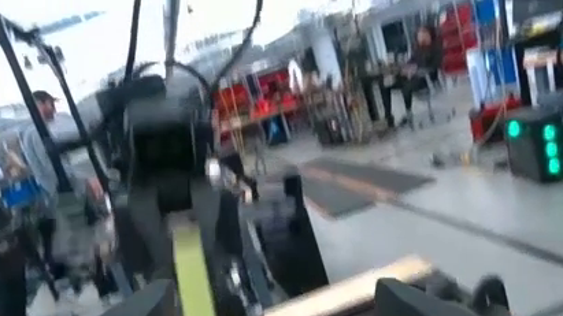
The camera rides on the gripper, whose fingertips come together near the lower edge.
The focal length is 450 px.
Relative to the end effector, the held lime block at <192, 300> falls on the left.
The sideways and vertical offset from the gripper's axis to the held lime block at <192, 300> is 37 millimeters to the left and 66 millimeters down.
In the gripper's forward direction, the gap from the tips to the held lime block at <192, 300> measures 109 millimeters.
